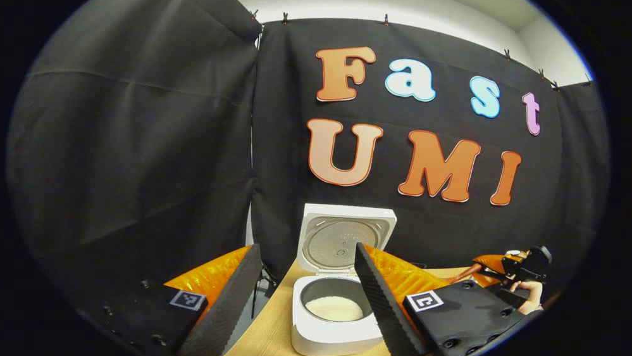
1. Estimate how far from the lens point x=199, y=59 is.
about 496 mm
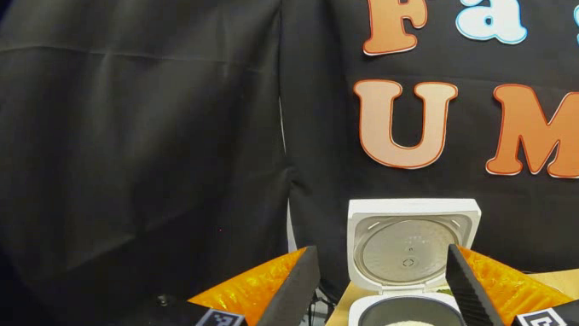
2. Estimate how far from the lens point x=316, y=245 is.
about 1092 mm
